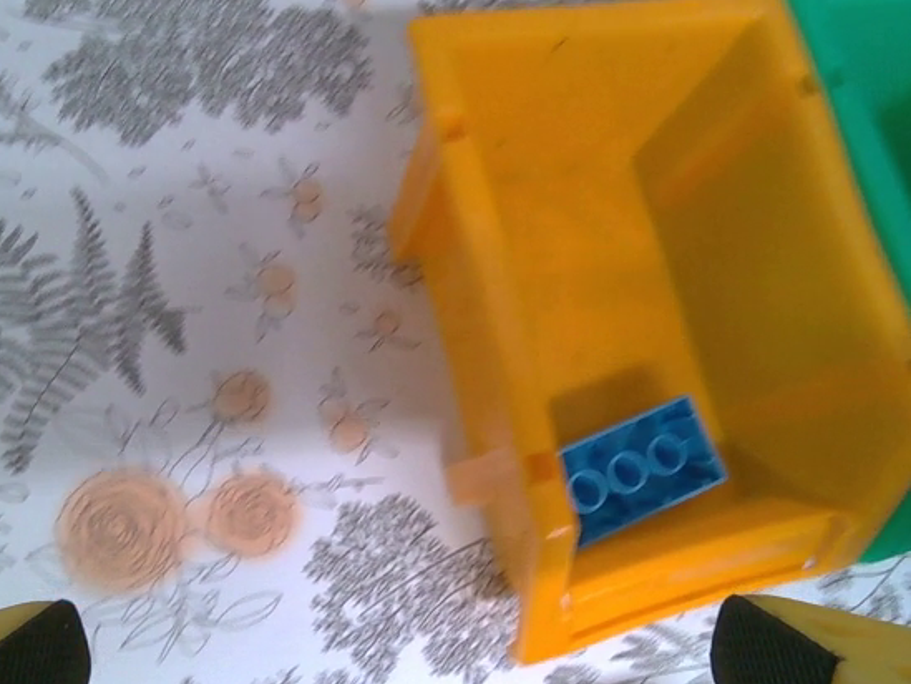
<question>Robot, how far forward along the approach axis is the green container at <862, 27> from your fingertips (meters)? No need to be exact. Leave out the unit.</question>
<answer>0.18</answer>
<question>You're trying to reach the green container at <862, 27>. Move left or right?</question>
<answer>right</answer>
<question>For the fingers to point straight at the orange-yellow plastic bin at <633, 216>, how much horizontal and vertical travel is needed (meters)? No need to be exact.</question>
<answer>0.10 right, then 0.02 up</answer>
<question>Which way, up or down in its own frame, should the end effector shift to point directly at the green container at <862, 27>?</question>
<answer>up</answer>
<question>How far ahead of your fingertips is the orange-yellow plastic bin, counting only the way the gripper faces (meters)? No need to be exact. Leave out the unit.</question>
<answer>0.19</answer>
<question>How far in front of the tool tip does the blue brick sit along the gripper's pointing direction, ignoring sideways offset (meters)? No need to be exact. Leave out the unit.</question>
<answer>0.11</answer>
